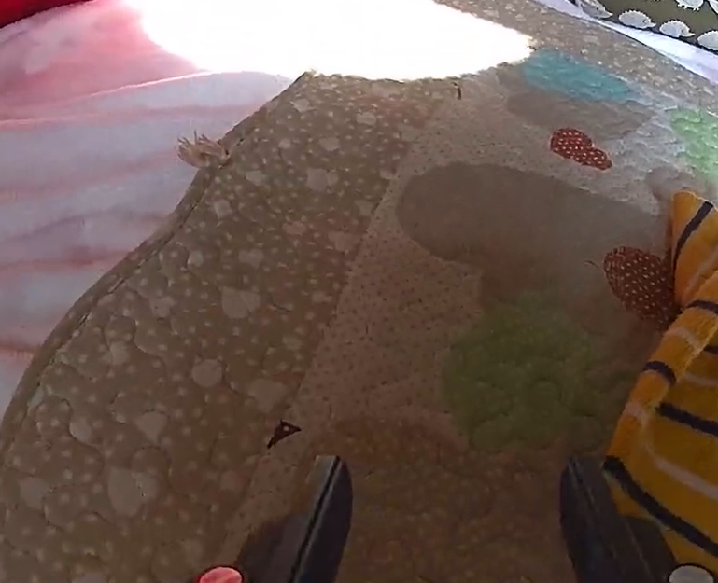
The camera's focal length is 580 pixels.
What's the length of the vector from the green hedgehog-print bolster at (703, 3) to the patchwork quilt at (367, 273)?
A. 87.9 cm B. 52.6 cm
B

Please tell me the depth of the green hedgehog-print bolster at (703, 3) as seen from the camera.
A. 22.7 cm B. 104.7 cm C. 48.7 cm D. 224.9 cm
C

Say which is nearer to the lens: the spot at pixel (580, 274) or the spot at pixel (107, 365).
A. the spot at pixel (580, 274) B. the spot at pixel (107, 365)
B

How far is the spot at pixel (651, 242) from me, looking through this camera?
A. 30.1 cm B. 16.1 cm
A

